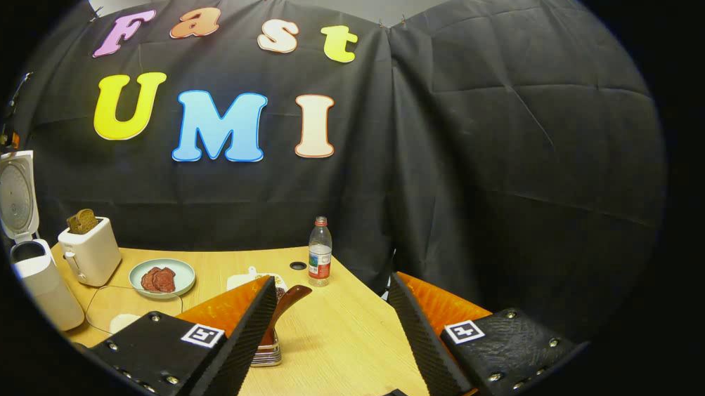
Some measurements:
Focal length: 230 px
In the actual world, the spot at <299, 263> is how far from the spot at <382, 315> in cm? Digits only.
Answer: 34.1
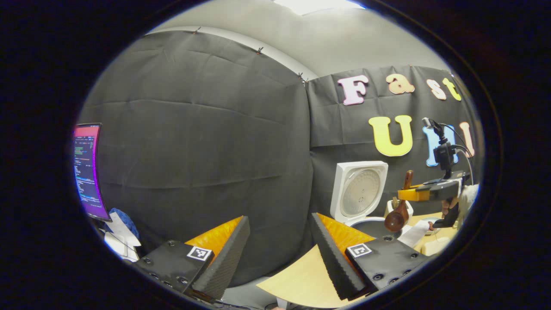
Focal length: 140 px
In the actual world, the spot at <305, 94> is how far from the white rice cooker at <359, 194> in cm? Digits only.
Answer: 127.2
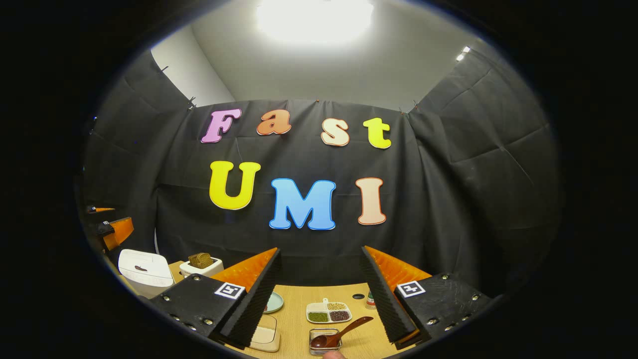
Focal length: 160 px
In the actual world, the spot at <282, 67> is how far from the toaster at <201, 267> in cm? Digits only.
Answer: 260.2
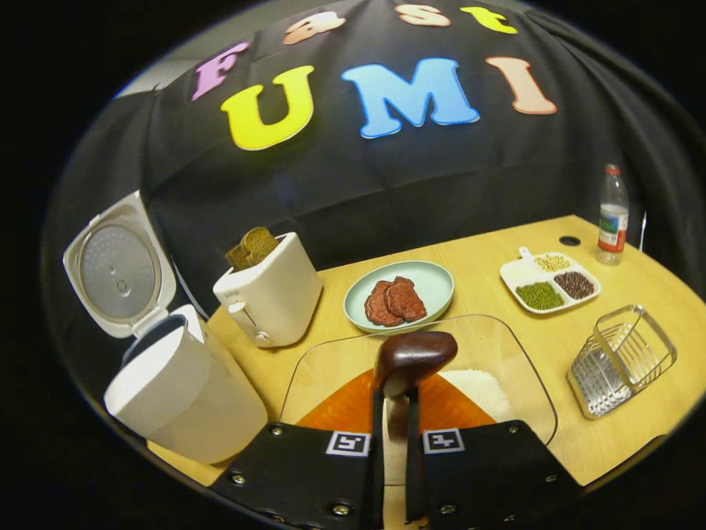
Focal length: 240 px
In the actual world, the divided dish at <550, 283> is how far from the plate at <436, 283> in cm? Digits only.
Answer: 21.7
